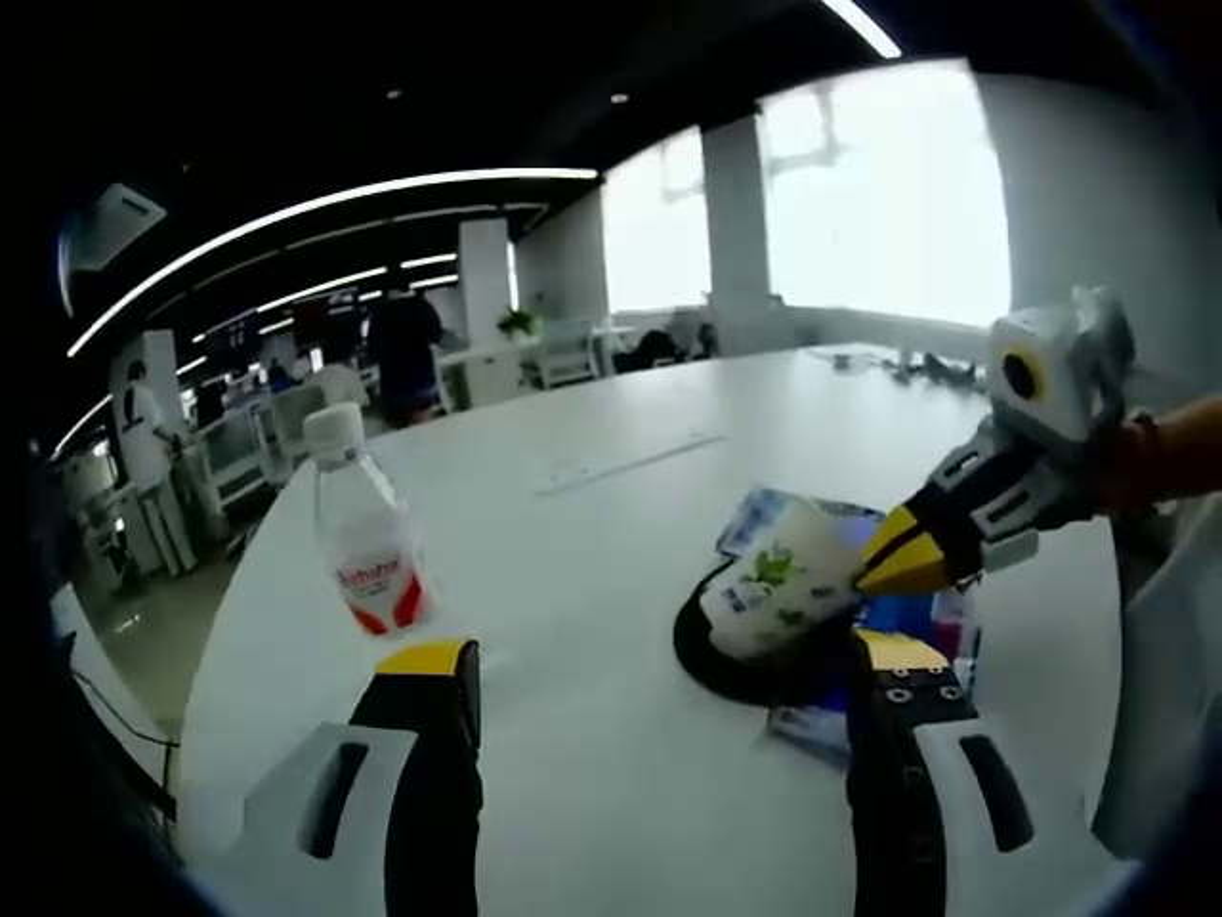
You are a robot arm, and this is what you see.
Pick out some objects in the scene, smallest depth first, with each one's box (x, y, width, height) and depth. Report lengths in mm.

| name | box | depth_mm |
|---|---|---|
| clear plastic water bottle | [304, 403, 133, 233] | 155 |
| black round plate | [672, 564, 181, 143] | 198 |
| white chair | [538, 319, 62, 69] | 3224 |
| green potted plant | [496, 308, 42, 30] | 3346 |

